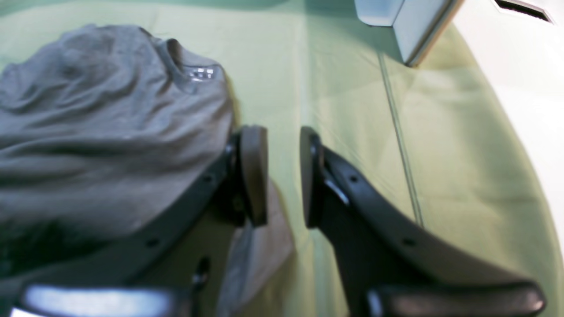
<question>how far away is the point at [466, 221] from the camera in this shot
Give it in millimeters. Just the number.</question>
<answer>285</answer>
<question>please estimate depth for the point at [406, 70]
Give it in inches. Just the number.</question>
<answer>15.2</answer>
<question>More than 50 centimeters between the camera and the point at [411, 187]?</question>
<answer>no</answer>
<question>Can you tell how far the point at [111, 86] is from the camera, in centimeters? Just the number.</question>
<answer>32.5</answer>
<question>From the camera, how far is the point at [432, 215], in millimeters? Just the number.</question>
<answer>286</answer>
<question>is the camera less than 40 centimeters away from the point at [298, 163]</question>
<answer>yes</answer>
